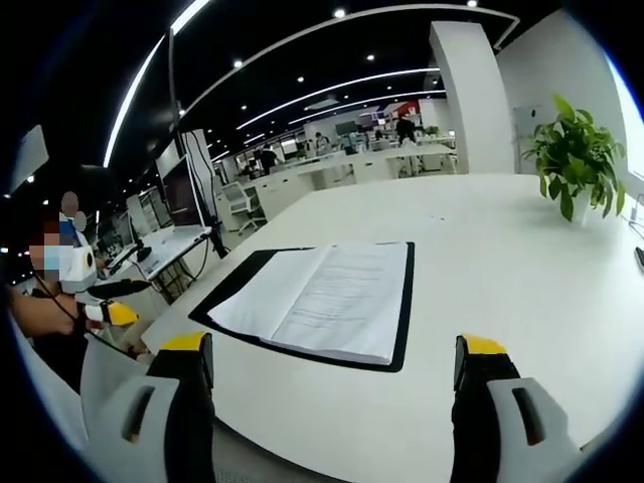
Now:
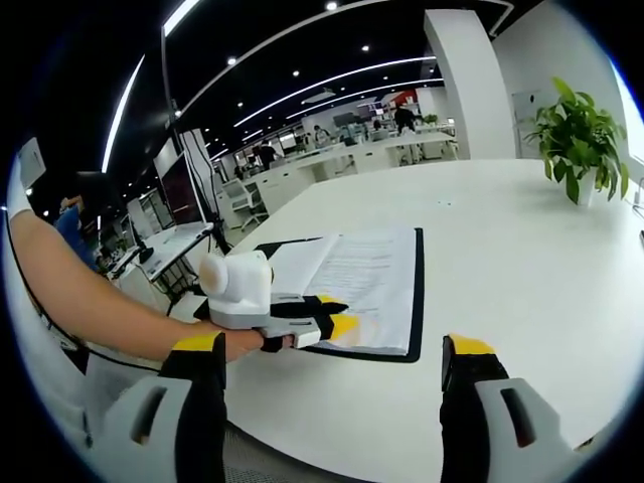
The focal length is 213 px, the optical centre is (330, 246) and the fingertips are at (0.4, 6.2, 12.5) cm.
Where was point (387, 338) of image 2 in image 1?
[372, 347]
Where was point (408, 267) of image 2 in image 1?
[397, 280]
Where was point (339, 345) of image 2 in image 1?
[327, 352]
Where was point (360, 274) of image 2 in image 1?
[351, 284]
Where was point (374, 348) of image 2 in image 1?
[360, 355]
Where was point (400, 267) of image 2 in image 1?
[390, 279]
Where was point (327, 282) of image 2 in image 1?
[319, 290]
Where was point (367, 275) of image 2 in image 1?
[357, 285]
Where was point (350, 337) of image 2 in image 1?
[338, 344]
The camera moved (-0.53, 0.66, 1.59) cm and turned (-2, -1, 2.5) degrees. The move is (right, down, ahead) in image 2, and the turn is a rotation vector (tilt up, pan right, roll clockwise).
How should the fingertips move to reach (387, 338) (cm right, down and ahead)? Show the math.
In image 1: (372, 347)
Lens distortion: small
Without the rotation = (372, 347) rotated by (2, 1, -2.5) degrees = (379, 336)
Parallax in x = 379 - 387 = -8 px, too small to triangulate
Depth: about 23.3 cm
Right of the camera: about 6.9 cm
Down from the camera: about 11.1 cm
From the fingertips = (right, down, depth) - fingertips = (6.9, 11.1, 23.3) - (0.4, 6.2, 12.5) = (6.5, 4.9, 10.8) cm
Would closing now pinch that exact spot? no
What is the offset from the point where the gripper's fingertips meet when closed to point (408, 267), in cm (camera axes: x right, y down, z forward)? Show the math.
In image 1: (397, 280)
Lens distortion: small
Without the rotation = (397, 280) rotated by (2, 1, -2.5) degrees = (402, 270)
Parallax in x = 402 - 408 = -6 px, too small to triangulate
Depth: about 34.5 cm
Right of the camera: about 13.3 cm
Down from the camera: about 3.6 cm
From the fingertips = (right, down, depth) - fingertips = (13.3, 3.6, 34.5) - (0.4, 6.2, 12.5) = (12.9, -2.6, 22.0) cm
Would closing now pinch that exact spot? no
